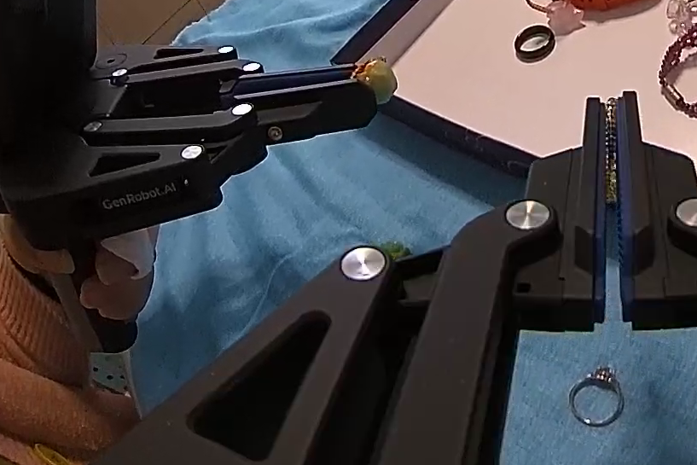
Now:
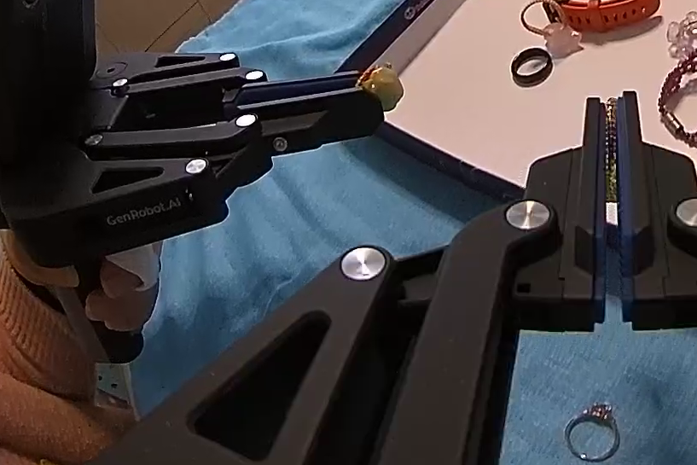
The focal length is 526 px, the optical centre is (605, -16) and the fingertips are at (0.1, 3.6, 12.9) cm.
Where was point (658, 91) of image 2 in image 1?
[658, 65]
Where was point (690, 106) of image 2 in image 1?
[690, 78]
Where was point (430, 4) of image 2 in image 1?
out of view
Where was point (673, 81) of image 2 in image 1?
[673, 55]
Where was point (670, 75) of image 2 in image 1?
[670, 49]
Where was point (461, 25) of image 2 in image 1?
[464, 5]
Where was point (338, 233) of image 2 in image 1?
[342, 206]
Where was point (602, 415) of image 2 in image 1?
[606, 378]
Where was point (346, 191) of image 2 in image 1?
[350, 165]
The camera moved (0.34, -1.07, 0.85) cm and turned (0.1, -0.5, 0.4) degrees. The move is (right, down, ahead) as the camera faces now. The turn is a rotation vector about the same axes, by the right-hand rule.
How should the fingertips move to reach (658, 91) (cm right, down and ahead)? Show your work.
Match in image 1: (658, 65)
Lens distortion: small
With the camera's turn undone = (658, 65) rotated by (-0.1, 0.5, -0.4) degrees = (663, 66)
Shift in y = 66 − 91 = -25 px
Pixels from centre = 66 − (-16) = 82 px
Depth = (focal length × move down − pixels from centre × move ahead) / shift = (526 × (-1.07) − 82 × 0.85) / (-25) = (-562.82 − 69.7) / (-25) = -632.52 / (-25) = 25.3 cm
Right of the camera ≈ 2.6 cm
Down from the camera ≈ 5.3 cm
Offset = (right, down, depth) − fingertips = (2.6, 5.3, 25.3) − (0.1, 3.6, 12.9) = (2.5, 1.7, 12.4) cm
Between the fingers? no
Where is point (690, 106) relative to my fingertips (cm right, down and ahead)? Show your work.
Match in image 1: (690, 78)
Lens distortion: small
With the camera's turn undone = (690, 78) rotated by (-0.1, 0.5, -0.4) degrees = (695, 78)
Shift in y = 78 − 106 = -28 px
Pixels from centre = 78 − (-16) = 94 px
Depth = (focal length × move down − pixels from centre × move ahead) / shift = (526 × (-1.07) − 94 × 0.85) / (-28) = (-562.82 − 79.9) / (-28) = -642.72 / (-28) = 23.0 cm
Right of the camera ≈ 3.8 cm
Down from the camera ≈ 5.5 cm
Offset = (right, down, depth) − fingertips = (3.8, 5.5, 23.0) − (0.1, 3.6, 12.9) = (3.7, 1.9, 10.1) cm
Between the fingers? no
